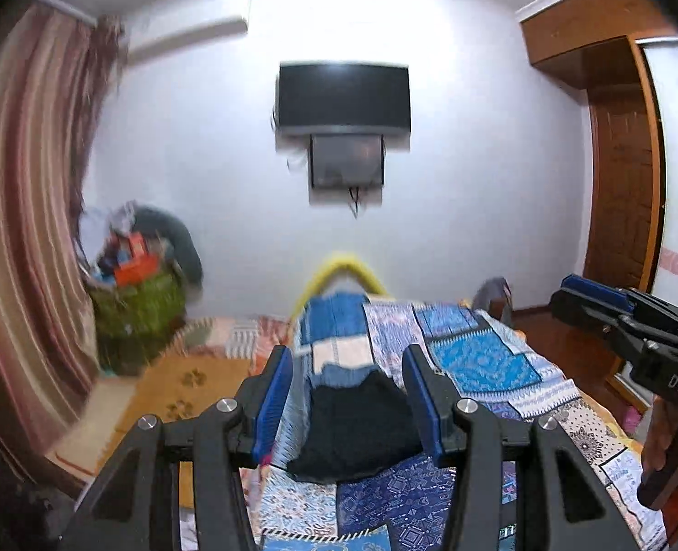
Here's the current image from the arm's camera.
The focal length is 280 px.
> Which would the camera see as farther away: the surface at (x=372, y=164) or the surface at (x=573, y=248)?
the surface at (x=573, y=248)
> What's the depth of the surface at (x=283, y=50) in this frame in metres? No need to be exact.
1.2 meters
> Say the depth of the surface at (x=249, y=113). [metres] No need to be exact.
1.3 meters
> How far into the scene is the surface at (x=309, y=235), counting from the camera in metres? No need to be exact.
1.6 meters
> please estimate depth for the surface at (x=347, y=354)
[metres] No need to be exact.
0.7 meters
